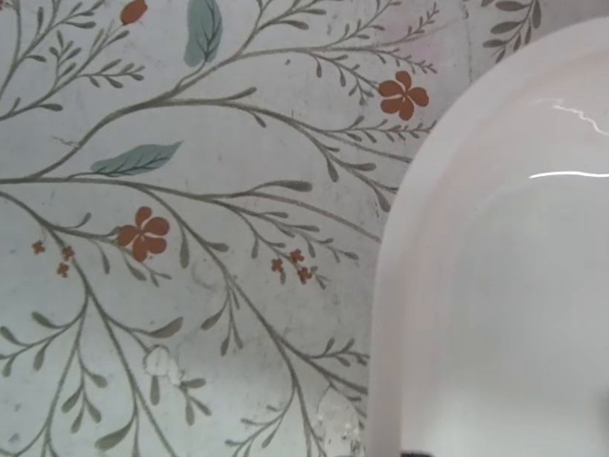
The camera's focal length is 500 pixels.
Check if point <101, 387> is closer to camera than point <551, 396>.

no

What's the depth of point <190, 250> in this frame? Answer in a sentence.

That's 169 mm.

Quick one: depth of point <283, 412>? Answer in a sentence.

I'd estimate 158 mm.

